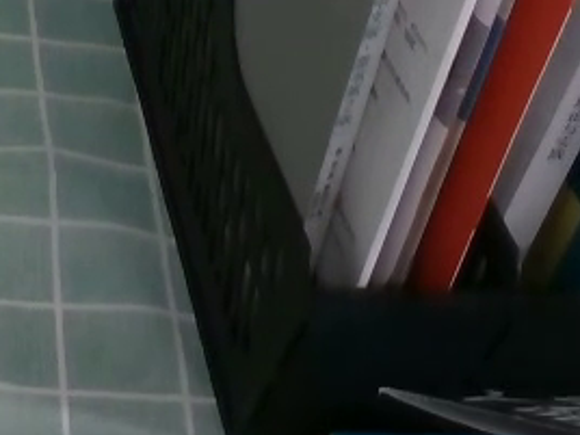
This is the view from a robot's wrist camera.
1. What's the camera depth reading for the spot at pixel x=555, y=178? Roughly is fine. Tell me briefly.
The depth is 48 centimeters.
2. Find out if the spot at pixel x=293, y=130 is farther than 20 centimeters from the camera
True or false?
True.
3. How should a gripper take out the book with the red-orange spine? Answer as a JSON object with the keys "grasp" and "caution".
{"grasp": "pinch it across its thin sides near the upper end and pull it up along its lean", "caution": "avoid catching the neighbouring books or tipping the holder"}
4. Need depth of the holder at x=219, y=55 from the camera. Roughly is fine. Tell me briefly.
Looks like 52 centimeters.
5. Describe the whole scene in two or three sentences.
A dark file holder with slotted sides stands on a pale green surface patterned with white grid lines. Several thin books or booklets lean inside it, including white ones and a red-orange one. Part of a pale, thin, pointed shape shows at the bottom edge of the photo.
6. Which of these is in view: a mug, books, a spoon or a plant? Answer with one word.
Books
